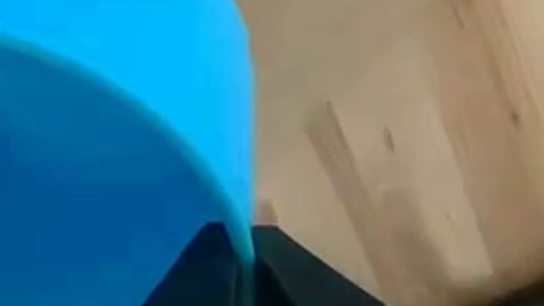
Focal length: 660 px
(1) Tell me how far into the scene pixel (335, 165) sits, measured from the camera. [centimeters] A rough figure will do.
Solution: About 31 cm.
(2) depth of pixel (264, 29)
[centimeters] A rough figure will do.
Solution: Maybe 25 cm.
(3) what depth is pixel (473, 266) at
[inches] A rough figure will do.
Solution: I'd estimate 13 in.
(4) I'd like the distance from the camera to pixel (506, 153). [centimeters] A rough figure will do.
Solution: Close to 32 cm.
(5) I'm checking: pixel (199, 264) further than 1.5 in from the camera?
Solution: Yes.
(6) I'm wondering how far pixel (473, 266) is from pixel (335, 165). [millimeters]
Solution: Roughly 87 mm in a straight line.
